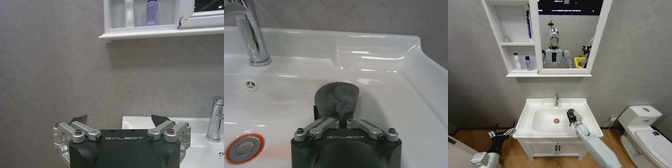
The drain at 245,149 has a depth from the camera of 0.296 metres.
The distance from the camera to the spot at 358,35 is 0.342 metres.
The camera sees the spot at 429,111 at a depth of 0.246 metres.
